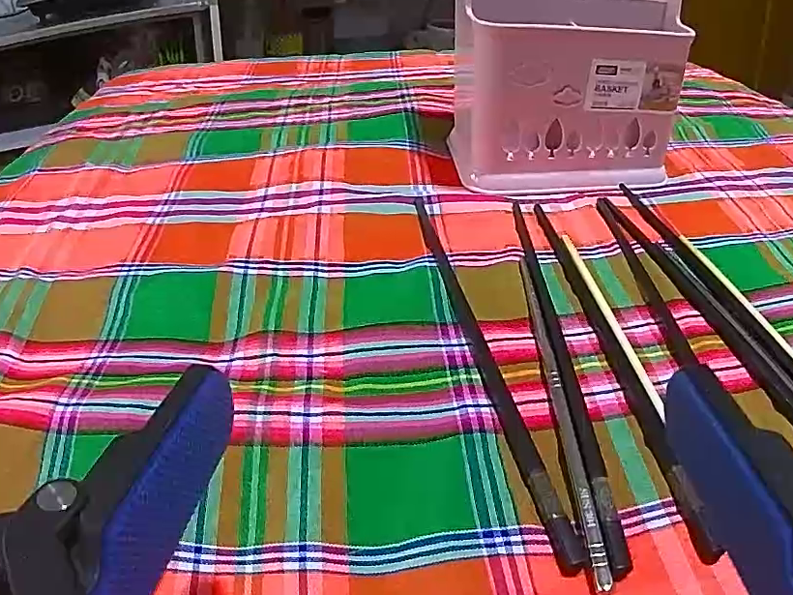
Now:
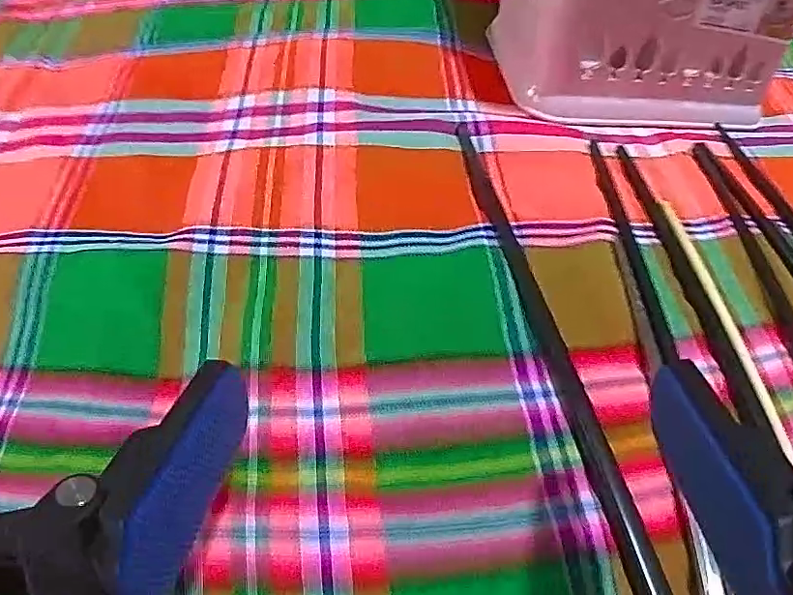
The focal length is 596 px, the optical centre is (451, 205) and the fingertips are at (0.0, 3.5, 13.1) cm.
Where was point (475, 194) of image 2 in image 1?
[424, 238]
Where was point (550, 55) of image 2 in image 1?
[481, 146]
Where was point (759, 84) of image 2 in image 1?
[655, 150]
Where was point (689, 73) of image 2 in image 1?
[591, 147]
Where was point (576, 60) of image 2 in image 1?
[500, 147]
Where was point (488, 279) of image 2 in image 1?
[428, 284]
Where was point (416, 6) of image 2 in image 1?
[393, 123]
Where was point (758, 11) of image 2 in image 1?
[637, 91]
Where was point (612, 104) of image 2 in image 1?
[535, 177]
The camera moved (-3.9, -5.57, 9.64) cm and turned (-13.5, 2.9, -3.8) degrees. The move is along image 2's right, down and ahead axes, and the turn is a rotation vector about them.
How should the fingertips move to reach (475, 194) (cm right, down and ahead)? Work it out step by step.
In image 1: (424, 238)
Lens distortion: small
Without the rotation = (424, 238) rotated by (13.5, -2.9, 3.8) degrees = (395, 93)
Disparity in y = 93 - 194 = -101 px
Pixels from centre = 93 - 205 = -112 px
Depth = (focal length * move down - pixels from centre * move ahead) / disparity = (596 * (-5.57) - (-112) * 9.64) / (-101) = (-3319.72 - (-1079.68)) / (-101) = -2240.04 / (-101) = 22.2 cm
Right of the camera = (x - centre x) * depth / focal length = (475 - 451) * 22.2 / 596 = 0.9 cm
Down from the camera = (y - centre y) * depth / focal length = (194 - 205) * 22.2 / 596 = -0.4 cm
From the fingertips = (right, down, depth) - fingertips = (0.9, -0.4, 22.2) - (0.0, 3.5, 13.1) = (0.9, -3.9, 9.1) cm
Between the fingers? no
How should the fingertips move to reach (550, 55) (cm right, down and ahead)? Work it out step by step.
In image 1: (481, 146)
Lens distortion: small
Without the rotation = (481, 146) rotated by (13.5, -2.9, 3.8) degrees = (460, 0)
Disparity in x = 460 - 550 = -90 px
Pixels from centre = 460 - 451 = 9 px
Depth = (focal length * move right - pixels from centre * move ahead) / disparity = (596 * (-3.9) - 9 * 9.64) / (-90) = (-2324.4 - 86.76) / (-90) = -2411.16 / (-90) = 26.8 cm
Right of the camera: about 4.6 cm
Down from the camera: about -7.0 cm
From the fingertips = (right, down, depth) - fingertips = (4.6, -7.0, 26.8) - (0.0, 3.5, 13.1) = (4.6, -10.5, 13.7) cm
Between the fingers? no
